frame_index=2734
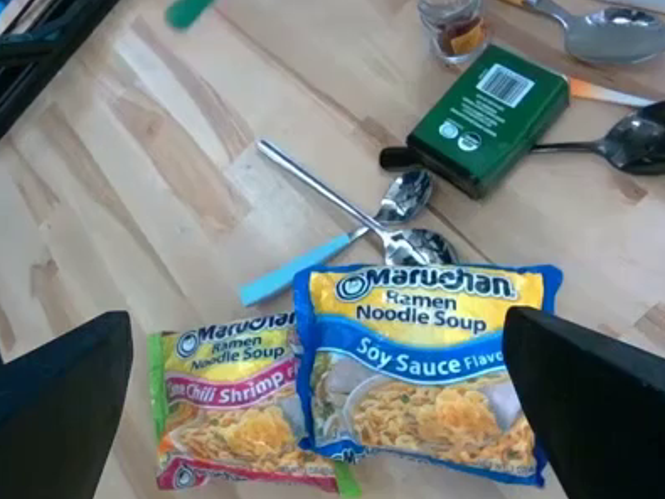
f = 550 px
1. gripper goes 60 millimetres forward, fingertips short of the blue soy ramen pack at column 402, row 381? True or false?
true
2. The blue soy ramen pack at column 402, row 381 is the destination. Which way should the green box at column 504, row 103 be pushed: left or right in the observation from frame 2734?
left
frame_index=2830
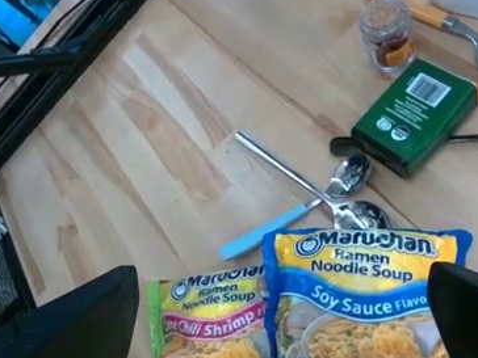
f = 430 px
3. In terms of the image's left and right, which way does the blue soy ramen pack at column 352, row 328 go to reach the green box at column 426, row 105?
right
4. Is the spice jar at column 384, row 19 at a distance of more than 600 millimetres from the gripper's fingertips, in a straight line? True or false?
false
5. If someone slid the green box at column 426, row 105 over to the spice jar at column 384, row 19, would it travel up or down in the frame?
up
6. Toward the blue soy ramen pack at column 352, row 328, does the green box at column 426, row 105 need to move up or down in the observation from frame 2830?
down
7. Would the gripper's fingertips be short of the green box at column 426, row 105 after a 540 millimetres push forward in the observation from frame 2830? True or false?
false
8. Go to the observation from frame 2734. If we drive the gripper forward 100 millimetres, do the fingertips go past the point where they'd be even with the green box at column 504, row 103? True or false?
false
